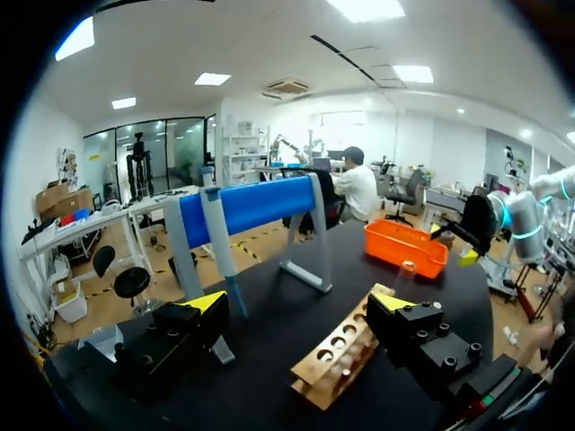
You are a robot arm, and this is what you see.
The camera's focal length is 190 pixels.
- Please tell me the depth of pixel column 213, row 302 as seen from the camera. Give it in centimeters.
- 8.5 centimeters
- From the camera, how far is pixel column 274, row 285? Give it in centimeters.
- 46.6 centimeters
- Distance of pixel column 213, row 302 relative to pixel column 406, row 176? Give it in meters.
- 4.615 meters
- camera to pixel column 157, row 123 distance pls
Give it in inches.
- 146.2 inches
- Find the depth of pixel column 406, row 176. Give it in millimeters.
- 3757 millimeters
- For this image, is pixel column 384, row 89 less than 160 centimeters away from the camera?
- no
